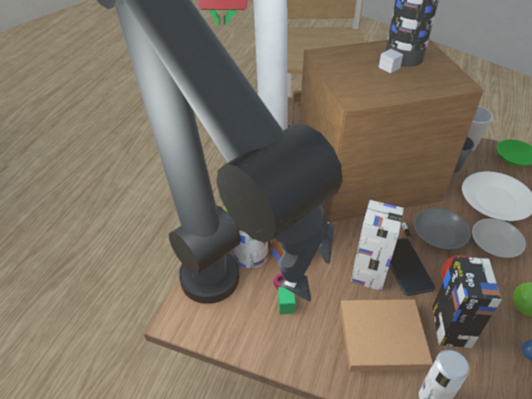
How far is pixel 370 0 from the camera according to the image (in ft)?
11.84

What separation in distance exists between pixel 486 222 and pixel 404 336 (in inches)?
16.00

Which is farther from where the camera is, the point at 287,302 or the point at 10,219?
the point at 10,219

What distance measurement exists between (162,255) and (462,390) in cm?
141.4

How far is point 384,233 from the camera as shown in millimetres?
934

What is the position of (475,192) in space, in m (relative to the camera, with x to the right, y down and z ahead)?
(0.547, -0.018, 1.270)

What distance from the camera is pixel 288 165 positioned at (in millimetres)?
512

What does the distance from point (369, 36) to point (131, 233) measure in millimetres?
2290

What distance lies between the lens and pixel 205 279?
1009mm

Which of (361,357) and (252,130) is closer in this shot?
(252,130)

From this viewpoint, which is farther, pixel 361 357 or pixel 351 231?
pixel 351 231

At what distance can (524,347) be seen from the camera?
0.93 meters

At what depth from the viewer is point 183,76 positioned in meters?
0.58

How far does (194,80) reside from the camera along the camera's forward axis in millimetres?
572

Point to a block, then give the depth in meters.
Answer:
[391, 61], 1.057 meters

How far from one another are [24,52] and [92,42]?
44.5 cm

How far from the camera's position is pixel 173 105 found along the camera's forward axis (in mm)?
765

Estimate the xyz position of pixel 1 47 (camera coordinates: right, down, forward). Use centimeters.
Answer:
(-180.3, -103.3, 332.1)
